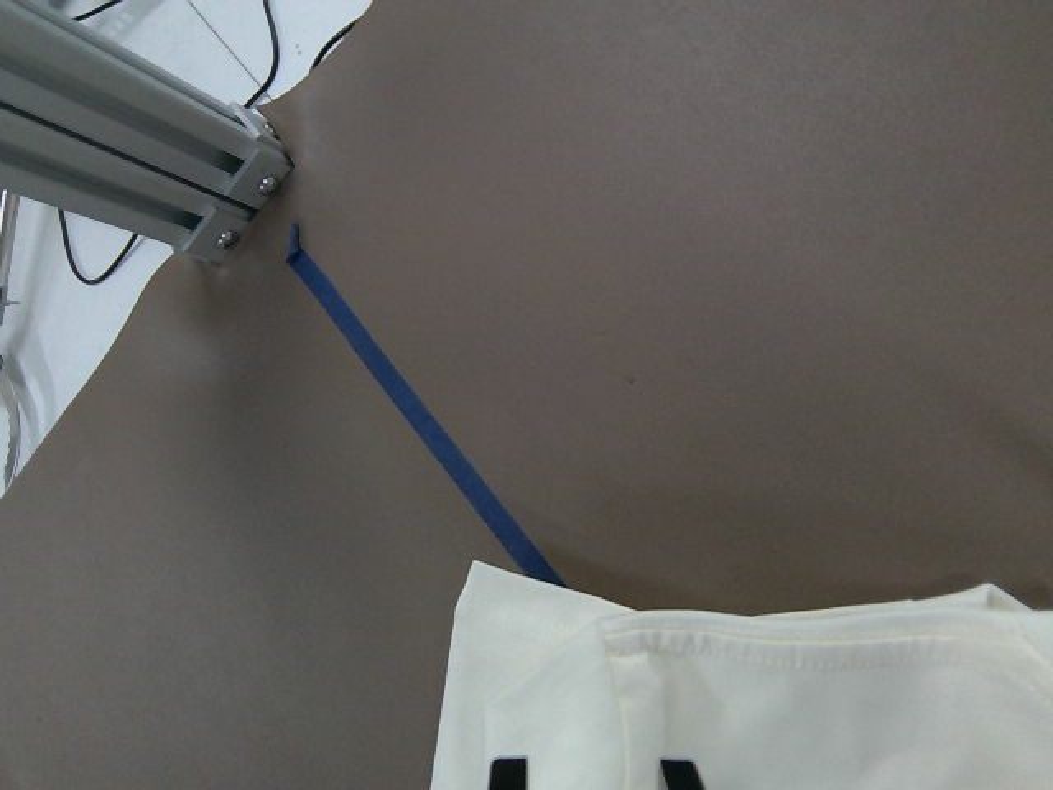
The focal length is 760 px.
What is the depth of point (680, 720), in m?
0.236
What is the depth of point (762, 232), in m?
0.261
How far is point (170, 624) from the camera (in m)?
0.363
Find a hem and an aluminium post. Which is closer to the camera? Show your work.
Hem: pixel (790, 634), depth ≈ 23.2 cm
Aluminium post: pixel (132, 139), depth ≈ 29.3 cm
Comparison: 23.2 < 29.3
Closer: hem
